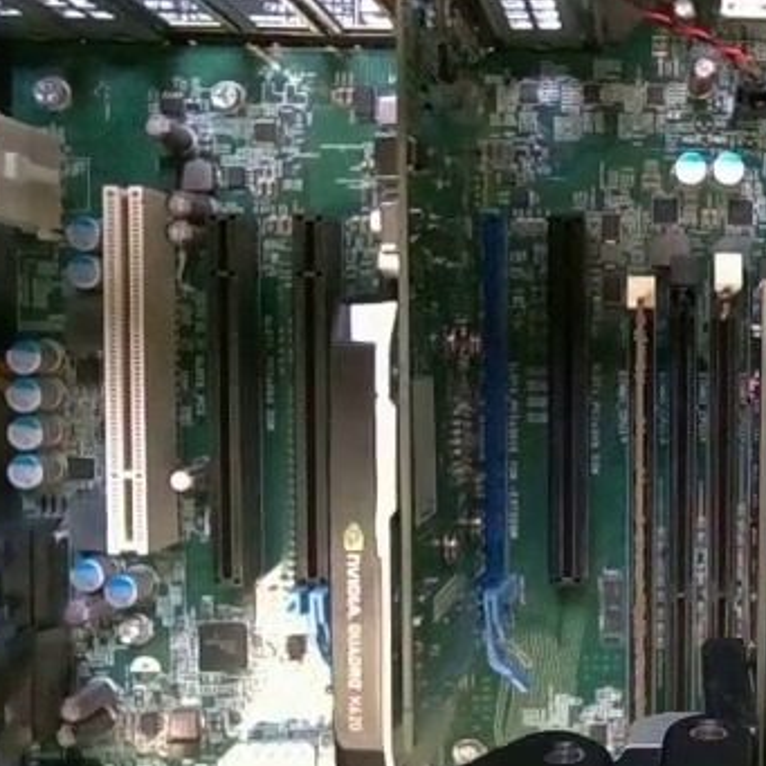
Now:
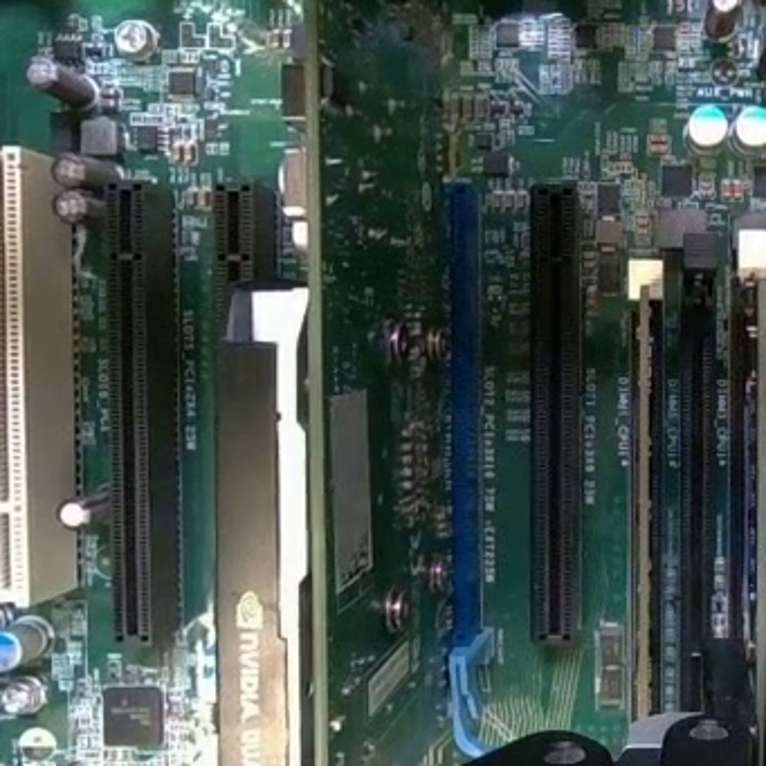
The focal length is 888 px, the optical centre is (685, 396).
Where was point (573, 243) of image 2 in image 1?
[582, 262]
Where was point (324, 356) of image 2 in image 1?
[410, 353]
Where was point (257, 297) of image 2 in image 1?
[354, 308]
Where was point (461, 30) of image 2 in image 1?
[491, 88]
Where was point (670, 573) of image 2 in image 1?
[660, 530]
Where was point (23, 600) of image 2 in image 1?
[143, 549]
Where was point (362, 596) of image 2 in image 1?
[430, 533]
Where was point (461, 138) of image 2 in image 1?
[491, 176]
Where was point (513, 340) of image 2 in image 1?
[532, 340]
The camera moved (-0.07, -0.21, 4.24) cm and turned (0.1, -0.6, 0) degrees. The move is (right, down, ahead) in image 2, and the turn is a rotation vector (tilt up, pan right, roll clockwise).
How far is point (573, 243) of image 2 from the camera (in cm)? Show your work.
In image 1: (582, 262)
Lens distortion: small
With the camera's turn undone = (582, 262) rotated by (-0.1, 0.6, 0) degrees = (591, 264)
Parallax in y = 264 - 243 = 21 px
Pixels from centre = 264 - 396 = -132 px
Depth = (focal length × move down - pixels from centre × move ahead) / parallax = (888 × (-0.21) - (-132) × 4.24) / 21 = (-186.48 - (-559.68)) / 21 = 373.2 / 21 = 17.8 cm
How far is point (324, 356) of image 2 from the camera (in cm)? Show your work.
In image 1: (410, 353)
Lens distortion: small
With the camera's turn undone = (410, 353) rotated by (-0.1, 0.6, 0) degrees = (420, 355)
Parallax in x = 420 - 324 = 96 px
Pixels from centre = 420 - 685 = -265 px
Depth = (focal length × move right - pixels from centre × move ahead) / parallax = (888 × (-0.07) - (-265) × 4.24) / 96 = (-62.16 - (-1123.6)) / 96 = 1061.44 / 96 = 11.1 cm
